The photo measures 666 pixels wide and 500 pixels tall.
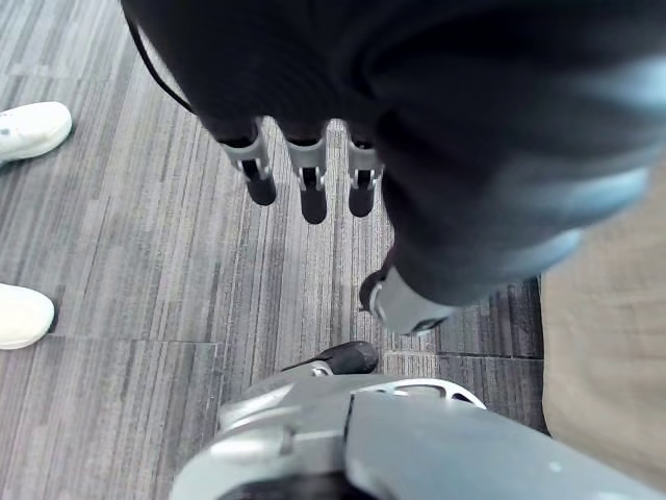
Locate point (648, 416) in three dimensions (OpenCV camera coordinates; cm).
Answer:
(27.3, 13.8, 27.4)

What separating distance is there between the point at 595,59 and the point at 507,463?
8.5 cm

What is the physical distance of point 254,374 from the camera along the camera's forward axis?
1.733 ft

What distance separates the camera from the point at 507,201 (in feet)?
0.171

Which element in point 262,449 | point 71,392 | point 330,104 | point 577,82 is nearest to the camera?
point 577,82

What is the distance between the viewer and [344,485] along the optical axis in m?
0.089

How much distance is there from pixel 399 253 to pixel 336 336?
0.496 metres

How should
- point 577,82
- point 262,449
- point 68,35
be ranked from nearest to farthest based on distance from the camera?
point 577,82 < point 262,449 < point 68,35

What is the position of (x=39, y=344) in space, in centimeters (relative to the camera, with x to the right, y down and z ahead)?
(-49.6, 13.7, 51.3)

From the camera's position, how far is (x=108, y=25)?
69.0 centimetres

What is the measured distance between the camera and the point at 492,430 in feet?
0.307

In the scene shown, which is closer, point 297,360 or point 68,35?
point 297,360

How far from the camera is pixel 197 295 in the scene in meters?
0.555

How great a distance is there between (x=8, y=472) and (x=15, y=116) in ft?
2.057

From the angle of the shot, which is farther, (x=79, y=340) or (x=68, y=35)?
(x=68, y=35)

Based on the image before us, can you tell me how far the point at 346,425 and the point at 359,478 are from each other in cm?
2.4

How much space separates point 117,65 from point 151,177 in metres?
0.284

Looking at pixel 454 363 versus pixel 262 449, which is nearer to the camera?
pixel 262 449

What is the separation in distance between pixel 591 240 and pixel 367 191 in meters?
0.308

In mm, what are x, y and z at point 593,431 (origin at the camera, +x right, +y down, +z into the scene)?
(264, 179, 327)

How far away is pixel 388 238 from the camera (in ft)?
2.019

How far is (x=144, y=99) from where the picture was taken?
64.7 cm

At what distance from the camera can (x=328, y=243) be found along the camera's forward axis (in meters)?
0.602
